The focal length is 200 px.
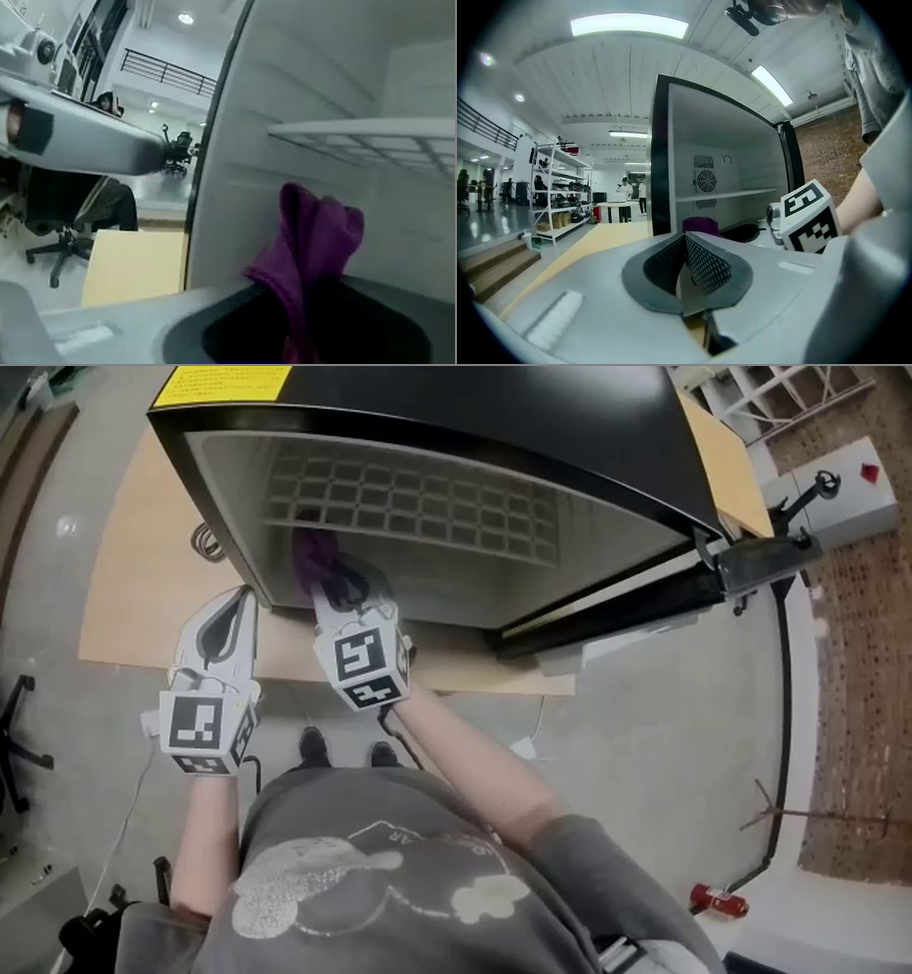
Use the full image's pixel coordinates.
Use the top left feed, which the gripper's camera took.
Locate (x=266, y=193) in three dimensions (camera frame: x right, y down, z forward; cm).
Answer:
(3.0, 1.0, 15.8)

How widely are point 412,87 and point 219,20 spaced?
2.985 metres

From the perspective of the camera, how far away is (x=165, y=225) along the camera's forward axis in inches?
93.95

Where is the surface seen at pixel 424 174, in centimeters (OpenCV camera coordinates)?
(21.1, -0.7, 15.1)

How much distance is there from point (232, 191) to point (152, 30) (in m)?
5.042

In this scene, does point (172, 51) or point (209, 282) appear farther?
point (172, 51)

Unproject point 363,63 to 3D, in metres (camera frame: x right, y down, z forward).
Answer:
(0.145, -0.139, 0.173)

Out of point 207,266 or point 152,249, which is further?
point 152,249

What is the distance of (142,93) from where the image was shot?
14.121 ft

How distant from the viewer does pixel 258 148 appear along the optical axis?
149 millimetres

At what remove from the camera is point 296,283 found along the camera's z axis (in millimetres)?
86

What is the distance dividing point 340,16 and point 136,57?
4981 millimetres

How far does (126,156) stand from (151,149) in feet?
0.043

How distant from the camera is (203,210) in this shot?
0.473 ft

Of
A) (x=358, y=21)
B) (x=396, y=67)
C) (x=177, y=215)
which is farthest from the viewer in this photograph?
(x=177, y=215)

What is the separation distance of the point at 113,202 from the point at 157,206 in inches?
44.20

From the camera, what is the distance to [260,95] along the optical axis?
142 mm

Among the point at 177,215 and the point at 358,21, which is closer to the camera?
the point at 358,21

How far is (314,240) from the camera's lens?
0.092 m

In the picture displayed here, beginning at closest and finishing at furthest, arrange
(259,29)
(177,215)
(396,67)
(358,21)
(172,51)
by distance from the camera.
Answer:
(259,29) < (358,21) < (396,67) < (177,215) < (172,51)

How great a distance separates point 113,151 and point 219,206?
0.074m

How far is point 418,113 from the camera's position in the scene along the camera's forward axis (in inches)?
6.27

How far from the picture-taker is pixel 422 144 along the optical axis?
0.227 feet
